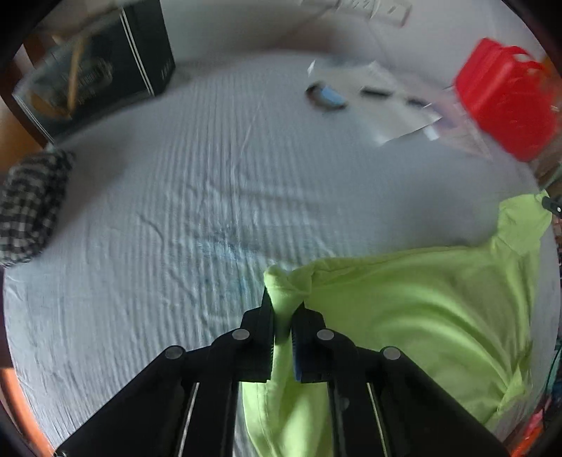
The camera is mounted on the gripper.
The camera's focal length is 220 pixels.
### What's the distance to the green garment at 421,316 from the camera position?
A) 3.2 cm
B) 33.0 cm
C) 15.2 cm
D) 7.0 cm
C

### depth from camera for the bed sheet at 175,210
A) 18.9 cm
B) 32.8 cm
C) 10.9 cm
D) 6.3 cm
A

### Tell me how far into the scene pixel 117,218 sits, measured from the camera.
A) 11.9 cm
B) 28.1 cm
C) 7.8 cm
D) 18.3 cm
D

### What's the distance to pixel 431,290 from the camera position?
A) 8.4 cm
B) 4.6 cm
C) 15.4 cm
C

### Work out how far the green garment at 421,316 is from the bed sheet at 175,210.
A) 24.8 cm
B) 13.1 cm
A

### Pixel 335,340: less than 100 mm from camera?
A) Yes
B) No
A

